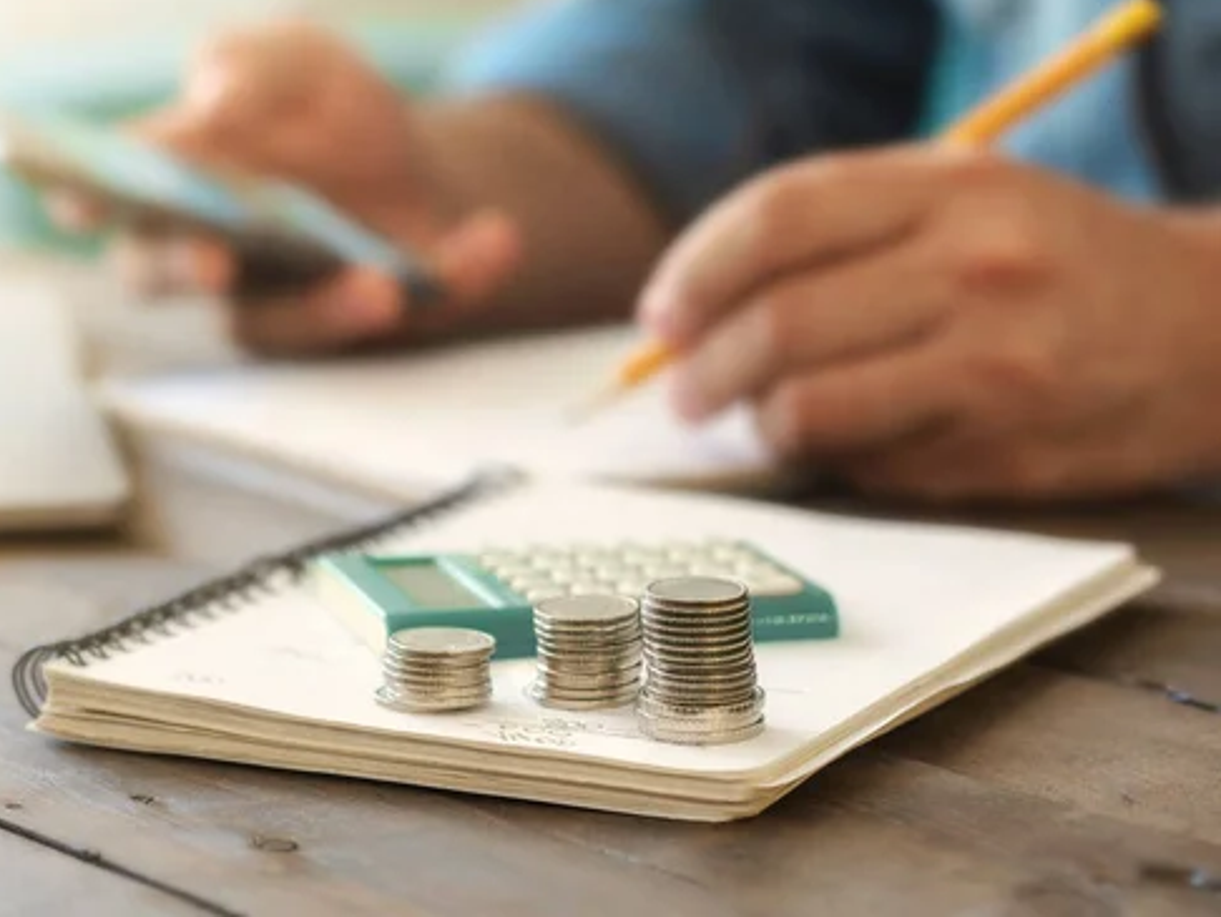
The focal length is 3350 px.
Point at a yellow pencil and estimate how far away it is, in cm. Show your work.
Pixel: (976, 129)
Edge pixels: (584, 410), (1156, 3)
Apparent size = sqrt((1156 - 584)^2 + (410 - 3)^2) = 702 px
Physical size ≈ 18.3 cm
Distance from the camera = focal length * physical size / apparent size = 3350 * 18.3 / 702 = 87.3 cm
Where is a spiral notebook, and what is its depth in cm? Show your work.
Pixel: (518, 747)
Edge pixels: (26, 697), (1151, 576)
Apparent size = sqrt((1151 - 26)^2 + (697 - 576)^2) = 1131 px
Physical size ≈ 21.0 cm
Distance from the camera = focal length * physical size / apparent size = 3350 * 21.0 / 1131 = 62.2 cm
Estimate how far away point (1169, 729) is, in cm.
62.2
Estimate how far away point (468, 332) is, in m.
1.03
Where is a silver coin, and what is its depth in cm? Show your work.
Pixel: (697, 734)
Edge pixels: (641, 732), (765, 729)
Apparent size = sqrt((765 - 641)^2 + (732 - 729)^2) = 124 px
Physical size ≈ 2.1 cm
Distance from the camera = focal length * physical size / apparent size = 3350 * 2.1 / 124 = 56.7 cm
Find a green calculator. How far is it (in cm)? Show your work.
Pixel: (546, 576)
Edge pixels: (320, 591), (827, 591)
Apparent size = 827 - 320 = 507 px
Physical size ≈ 9.8 cm
Distance from the camera = focal length * physical size / apparent size = 3350 * 9.8 / 507 = 64.8 cm
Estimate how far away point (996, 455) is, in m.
0.81
